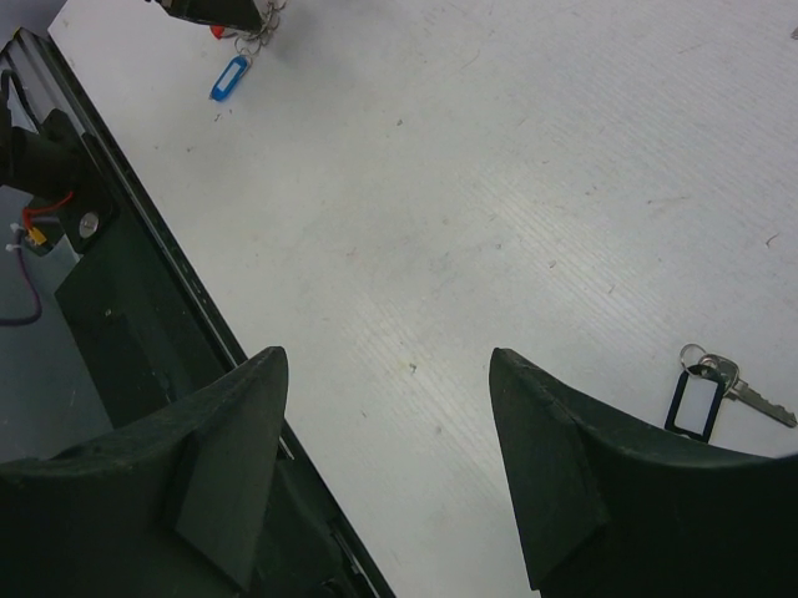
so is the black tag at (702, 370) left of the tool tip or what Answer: no
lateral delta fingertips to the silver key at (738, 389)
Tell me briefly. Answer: Probably 0.187 m to the right.
